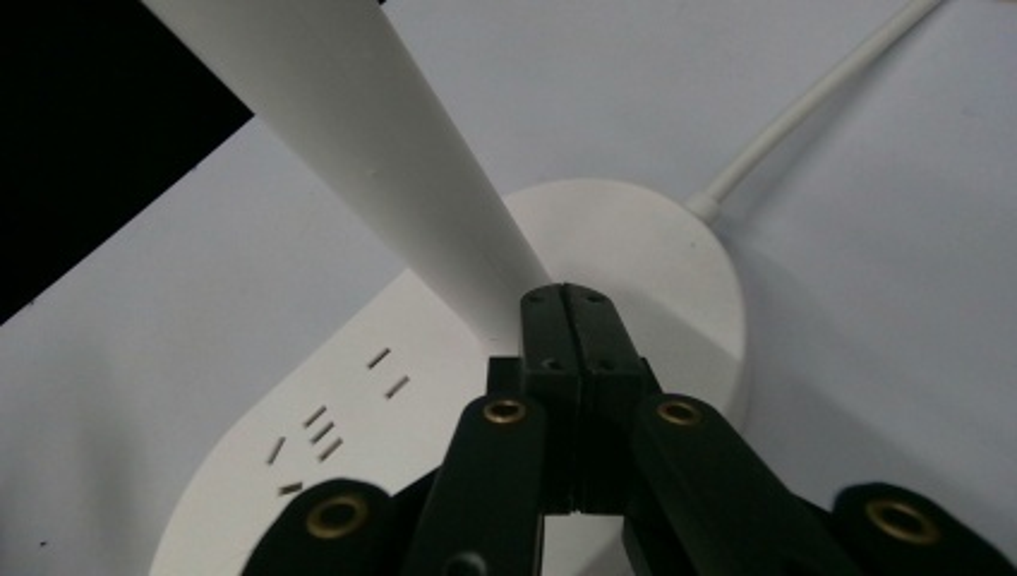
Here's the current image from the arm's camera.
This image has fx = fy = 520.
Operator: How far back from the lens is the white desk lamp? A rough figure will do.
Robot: 14 centimeters.
